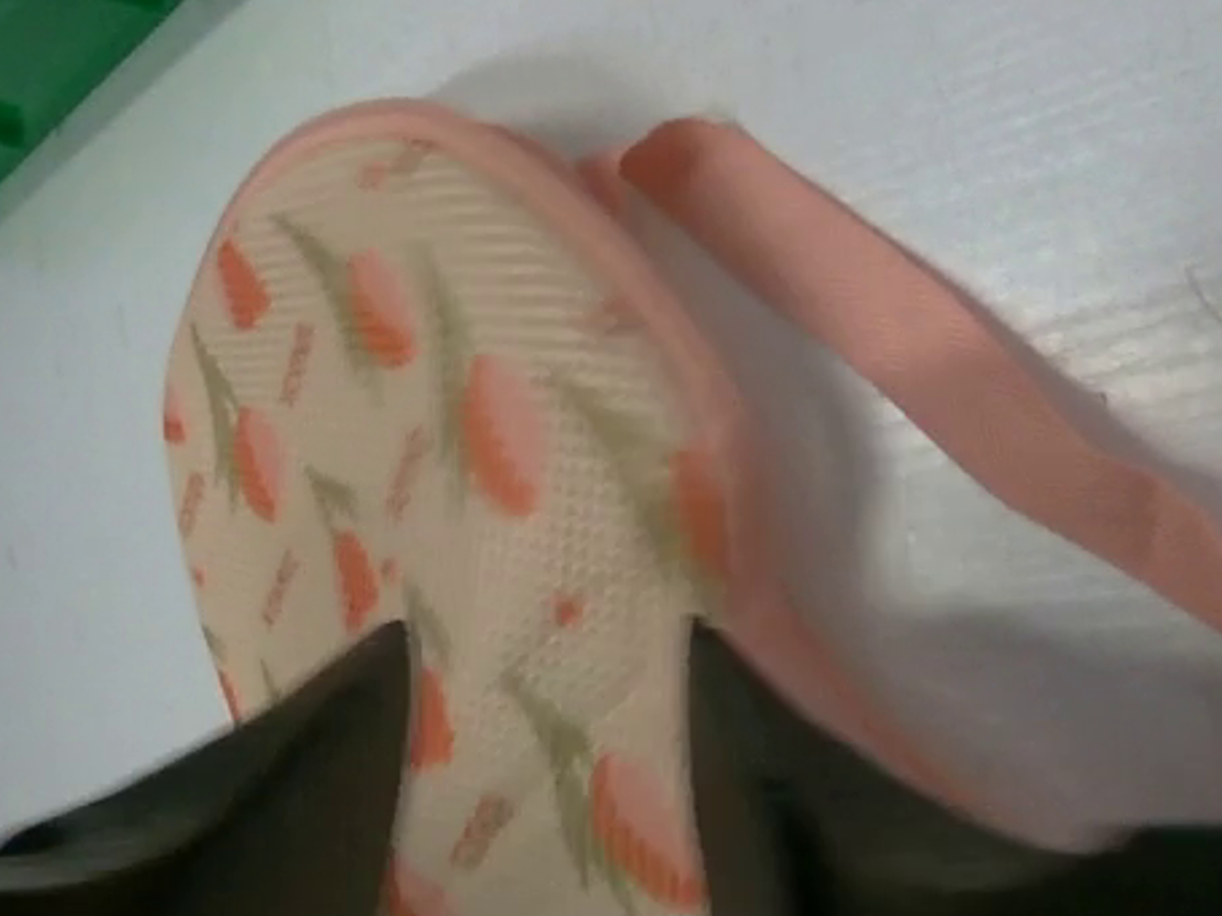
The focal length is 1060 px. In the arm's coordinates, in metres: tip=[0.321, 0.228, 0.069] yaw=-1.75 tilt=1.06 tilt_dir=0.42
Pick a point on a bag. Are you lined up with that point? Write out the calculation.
Bag: pixel (449, 417)
Where the gripper would land if lowered vertically: (779, 610)
Gap right in the picture ≈ -0.058 m
Gap up in the picture ≈ 0.035 m
Picture right, in the arm's axes = (cos(yaw), sin(yaw)) = (cos(-1.75), sin(-1.75)) = (-0.178, -0.984)
Picture up, in the arm's axes = (-sin(yaw), cos(yaw)) = (0.984, -0.178)
Move = gap right * picture right + gap up * picture up = -0.058 * (-0.178, -0.984) + 0.035 * (0.984, -0.178) = (0.045, 0.051) m
Target = tip + move = (0.321, 0.228) + (0.045, 0.051) = (0.366, 0.279) m
Length of the move = sqrt(0.045^2 + 0.051^2) = 0.068 m
Lined up (within 0.02 m)? 0.068 >= 0.02, so no
